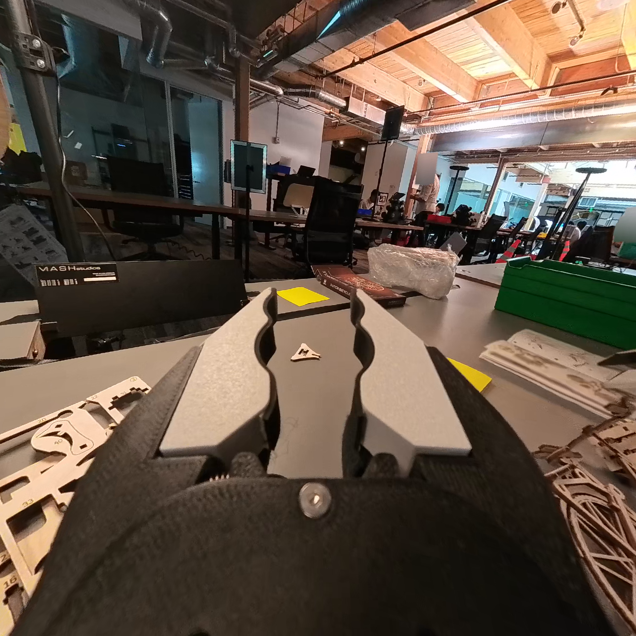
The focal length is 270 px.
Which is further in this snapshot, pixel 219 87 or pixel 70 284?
pixel 219 87

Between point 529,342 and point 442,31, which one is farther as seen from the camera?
point 442,31

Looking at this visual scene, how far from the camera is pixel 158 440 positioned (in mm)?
64

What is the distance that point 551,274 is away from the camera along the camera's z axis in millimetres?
484

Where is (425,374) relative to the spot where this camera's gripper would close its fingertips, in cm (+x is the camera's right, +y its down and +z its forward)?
(3.3, 3.3, -6.9)

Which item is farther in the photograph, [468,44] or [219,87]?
[219,87]

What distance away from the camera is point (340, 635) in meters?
0.036

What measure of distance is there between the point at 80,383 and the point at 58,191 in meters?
0.350

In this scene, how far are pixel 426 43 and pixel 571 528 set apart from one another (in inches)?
257.45

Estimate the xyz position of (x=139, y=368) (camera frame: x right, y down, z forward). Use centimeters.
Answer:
(-16.8, 4.7, 25.1)

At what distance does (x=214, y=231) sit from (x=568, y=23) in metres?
5.514

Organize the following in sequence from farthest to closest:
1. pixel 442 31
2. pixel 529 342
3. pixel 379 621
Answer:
pixel 442 31, pixel 529 342, pixel 379 621

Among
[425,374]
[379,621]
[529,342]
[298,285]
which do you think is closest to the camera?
[379,621]

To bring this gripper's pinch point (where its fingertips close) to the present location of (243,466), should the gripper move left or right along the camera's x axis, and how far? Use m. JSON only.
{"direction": "left", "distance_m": 0.016}

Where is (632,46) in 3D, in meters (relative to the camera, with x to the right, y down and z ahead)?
(3.847, -3.324, 3.267)

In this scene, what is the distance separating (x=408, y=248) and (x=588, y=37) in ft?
20.345

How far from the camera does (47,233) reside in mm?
1582

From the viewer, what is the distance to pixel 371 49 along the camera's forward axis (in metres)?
4.373

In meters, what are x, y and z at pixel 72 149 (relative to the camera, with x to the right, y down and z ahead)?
(-3.996, -2.740, 4.341)

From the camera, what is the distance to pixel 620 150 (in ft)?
15.281

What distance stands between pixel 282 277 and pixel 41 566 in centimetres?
306.2

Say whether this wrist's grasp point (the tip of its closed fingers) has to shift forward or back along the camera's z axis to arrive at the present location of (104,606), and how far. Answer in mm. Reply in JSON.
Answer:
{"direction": "back", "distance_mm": 114}

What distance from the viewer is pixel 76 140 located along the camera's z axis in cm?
434.1

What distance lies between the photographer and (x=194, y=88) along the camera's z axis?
15.472 ft

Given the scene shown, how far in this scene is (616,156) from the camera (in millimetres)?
4686

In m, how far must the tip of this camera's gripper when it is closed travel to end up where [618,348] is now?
0.585

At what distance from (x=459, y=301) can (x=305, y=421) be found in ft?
1.670
